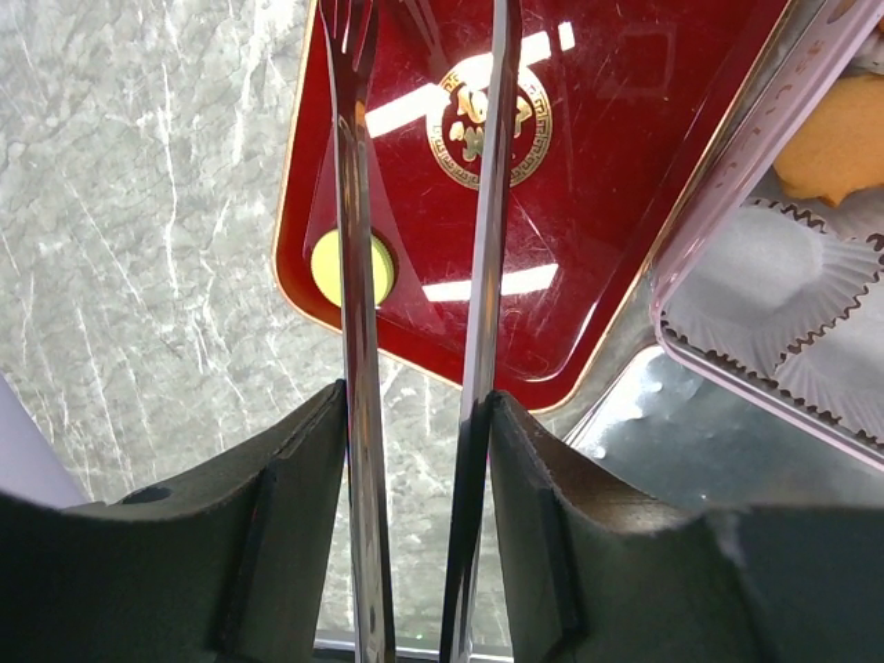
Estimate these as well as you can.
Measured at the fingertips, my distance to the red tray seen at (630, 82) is 15cm.
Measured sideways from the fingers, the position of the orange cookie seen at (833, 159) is 14cm to the right.
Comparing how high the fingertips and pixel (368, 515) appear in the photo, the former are higher.
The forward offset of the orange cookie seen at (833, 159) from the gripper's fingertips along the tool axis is 8cm.
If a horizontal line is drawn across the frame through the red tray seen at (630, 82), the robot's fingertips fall below it.
